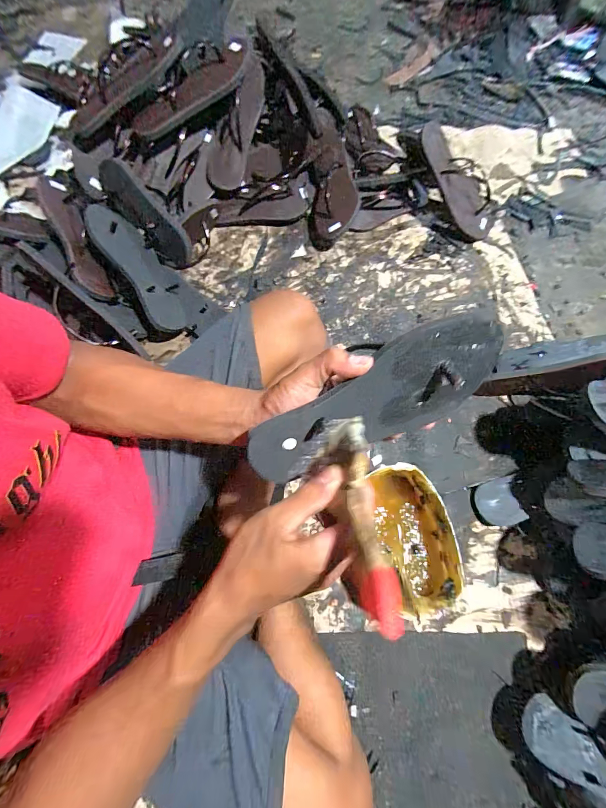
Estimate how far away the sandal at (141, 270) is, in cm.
60.7
